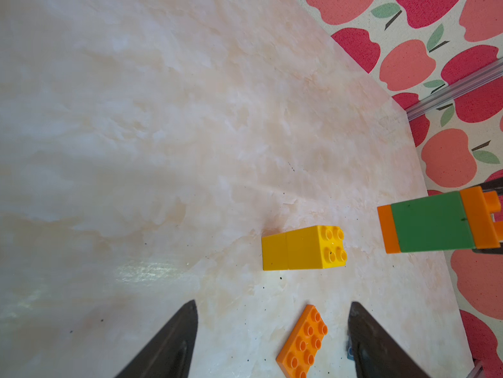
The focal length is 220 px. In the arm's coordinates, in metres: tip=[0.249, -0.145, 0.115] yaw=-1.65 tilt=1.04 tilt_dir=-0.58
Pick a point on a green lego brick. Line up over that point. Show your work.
Green lego brick: pixel (432, 224)
Where the gripper would land: (188, 299)
Error right in the image ~ 0.093 m
Error up in the image ~ 0.042 m
Image right, in the arm's axes = (cos(yaw), sin(yaw)) = (cos(-1.65), sin(-1.65)) = (-0.079, -0.997)
Image up, in the arm's axes = (-sin(yaw), cos(yaw)) = (0.997, -0.079)
Move = error right * image right + error up * image up = 0.093 * (-0.079, -0.997) + 0.042 * (0.997, -0.079) = (0.035, -0.096) m
New position = tip + move = (0.249, -0.145) + (0.035, -0.096) = (0.284, -0.241) m
Length of the move = sqrt(0.035**2 + (-0.096)**2) = 0.102 m
Lined up to begin with (within 0.02 m)? 0.102 >= 0.02, so no
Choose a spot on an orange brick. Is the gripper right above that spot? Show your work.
Orange brick: pixel (303, 343)
Where the gripper would land: (188, 299)
Error right in the image ~ 0.115 m
Error up in the image ~ -0.041 m
Image right, in the arm's axes = (cos(yaw), sin(yaw)) = (cos(-1.65), sin(-1.65)) = (-0.079, -0.997)
Image up, in the arm's axes = (-sin(yaw), cos(yaw)) = (0.997, -0.079)
Move = error right * image right + error up * image up = 0.115 * (-0.079, -0.997) + (-0.041) * (0.997, -0.079) = (-0.050, -0.111) m
New position = tip + move = (0.249, -0.145) + (-0.050, -0.111) = (0.199, -0.256) m
Length of the move = sqrt((-0.050)**2 + (-0.111)**2) = 0.122 m
Lined up (within 0.02 m)? 0.122 >= 0.02, so no
